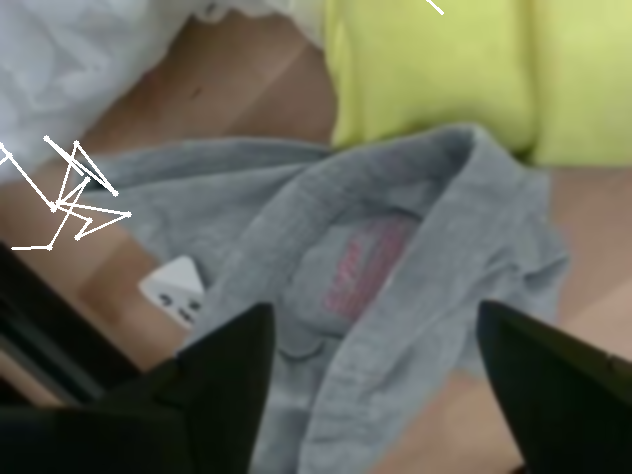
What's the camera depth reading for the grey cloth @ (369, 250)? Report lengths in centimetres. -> I'd estimate 14.3cm.
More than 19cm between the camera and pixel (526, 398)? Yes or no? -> no
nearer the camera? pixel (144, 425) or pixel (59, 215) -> Pixel (144, 425) sits closer.
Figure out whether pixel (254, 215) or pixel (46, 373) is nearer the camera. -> Pixel (254, 215) is closer.
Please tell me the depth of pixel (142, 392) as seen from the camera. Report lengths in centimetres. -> 6.3cm or so.
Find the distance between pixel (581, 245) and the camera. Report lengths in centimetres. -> 15.4cm, roughly.
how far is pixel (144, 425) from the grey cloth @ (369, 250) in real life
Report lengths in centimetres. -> Roughly 10.3cm in a straight line.
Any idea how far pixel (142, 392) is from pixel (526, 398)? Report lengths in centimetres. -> Somewhere around 7.0cm.
